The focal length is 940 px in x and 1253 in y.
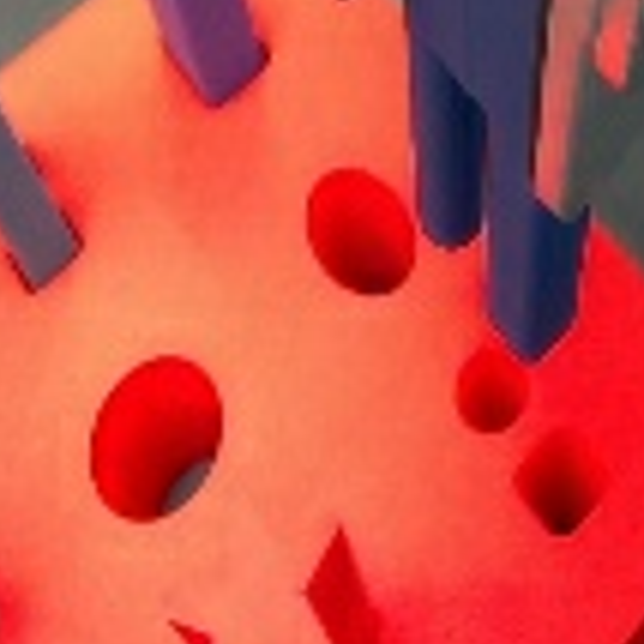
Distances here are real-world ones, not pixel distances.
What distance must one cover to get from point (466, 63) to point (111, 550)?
14.2 cm

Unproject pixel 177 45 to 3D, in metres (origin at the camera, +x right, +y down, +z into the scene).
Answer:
(-0.043, -0.063, 0.288)

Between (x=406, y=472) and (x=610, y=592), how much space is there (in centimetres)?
5.4

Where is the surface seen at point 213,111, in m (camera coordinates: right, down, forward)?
(-0.033, -0.049, 0.293)

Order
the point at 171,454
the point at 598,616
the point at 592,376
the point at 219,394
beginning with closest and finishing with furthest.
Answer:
the point at 598,616, the point at 592,376, the point at 219,394, the point at 171,454

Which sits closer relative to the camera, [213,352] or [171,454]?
[213,352]

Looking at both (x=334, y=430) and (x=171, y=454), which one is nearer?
(x=334, y=430)

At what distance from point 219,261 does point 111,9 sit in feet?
0.30

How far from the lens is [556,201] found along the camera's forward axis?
0.451ft

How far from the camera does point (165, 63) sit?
0.30 m

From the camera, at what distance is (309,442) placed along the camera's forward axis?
244 mm

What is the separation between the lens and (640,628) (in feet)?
0.71

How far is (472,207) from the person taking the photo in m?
0.20

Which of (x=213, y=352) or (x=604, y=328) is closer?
(x=604, y=328)

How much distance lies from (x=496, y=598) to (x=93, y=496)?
10.5 cm

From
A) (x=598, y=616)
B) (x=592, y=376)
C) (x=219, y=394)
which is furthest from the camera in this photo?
(x=219, y=394)

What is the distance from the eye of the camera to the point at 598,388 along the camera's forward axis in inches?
9.18

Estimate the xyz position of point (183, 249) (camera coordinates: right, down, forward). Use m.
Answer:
(-0.039, -0.016, 0.275)

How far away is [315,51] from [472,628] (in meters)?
0.14

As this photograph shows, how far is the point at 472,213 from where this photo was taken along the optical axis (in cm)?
19.8

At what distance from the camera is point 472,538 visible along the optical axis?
227 mm

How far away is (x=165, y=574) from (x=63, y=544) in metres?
0.03

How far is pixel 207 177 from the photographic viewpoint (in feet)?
0.93
